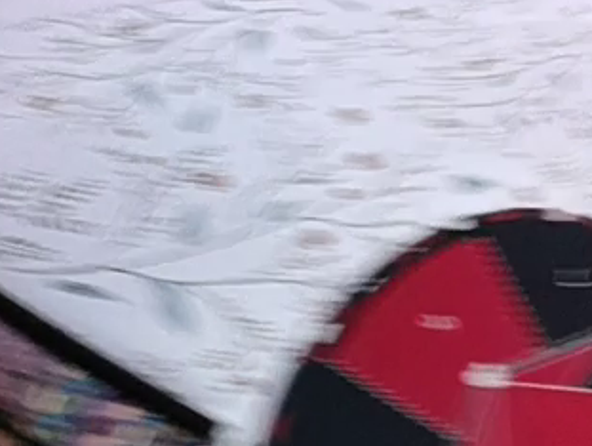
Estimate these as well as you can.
The depth of the spot at (176,246) is 369 millimeters.
The spot at (353,288) sits 383 millimeters from the camera.
Of the spot at (177,124) and the spot at (92,237), the camera is closer to the spot at (92,237).
The distance from the camera to the spot at (356,254) comes out to 397 millimeters.
Along the camera's viewing axis, the spot at (78,140) is 391 millimeters out.
The camera is separated from the spot at (465,290) by 403 millimeters.
